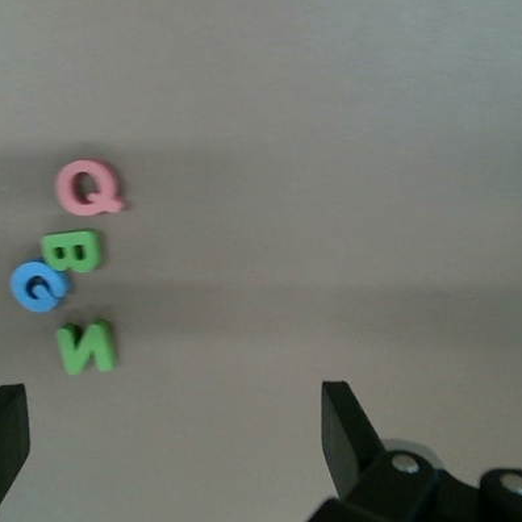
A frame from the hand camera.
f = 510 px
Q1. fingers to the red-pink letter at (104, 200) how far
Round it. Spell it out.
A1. Fourteen centimetres.

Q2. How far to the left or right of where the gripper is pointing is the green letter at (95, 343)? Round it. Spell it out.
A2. Left five centimetres.

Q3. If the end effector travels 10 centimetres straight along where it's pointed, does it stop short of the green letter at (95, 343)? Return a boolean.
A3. True

